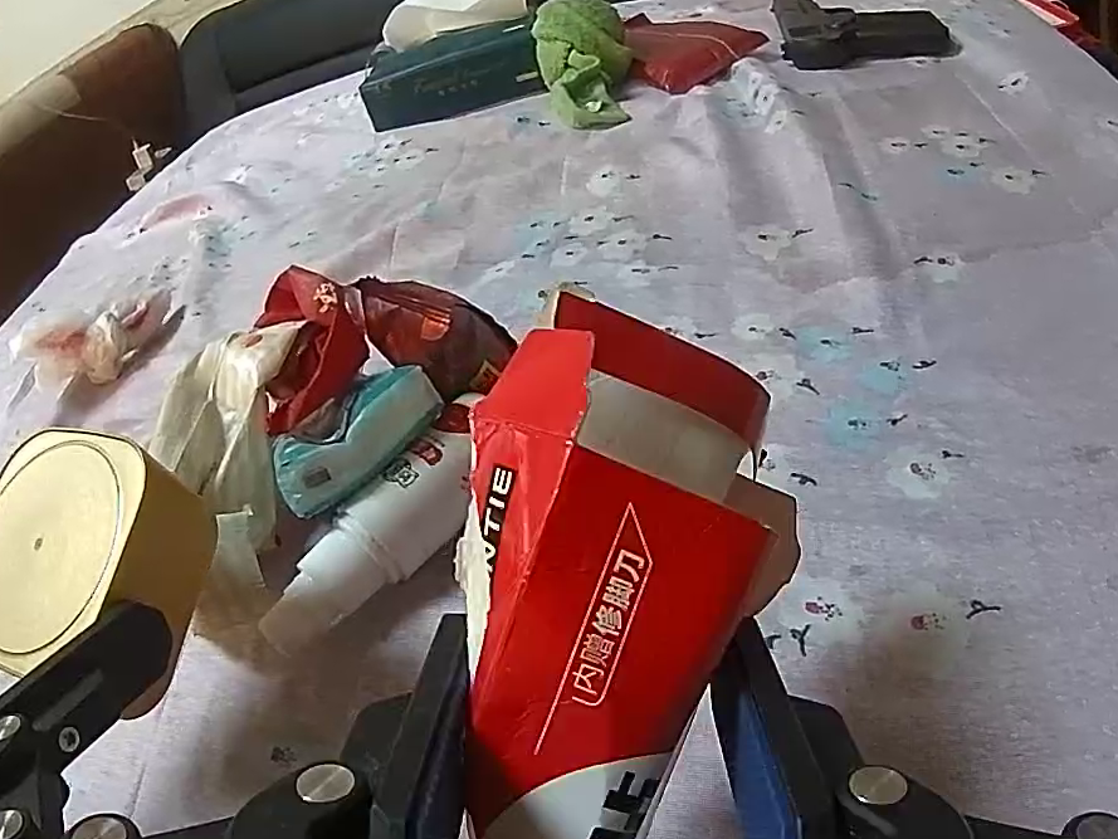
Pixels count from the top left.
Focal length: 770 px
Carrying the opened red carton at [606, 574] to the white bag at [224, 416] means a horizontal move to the left in the frame.
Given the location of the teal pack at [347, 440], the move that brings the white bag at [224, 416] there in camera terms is 56 millimeters right, 8 millimeters down and 30 millimeters back.
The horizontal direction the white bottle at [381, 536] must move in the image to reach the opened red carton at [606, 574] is right.
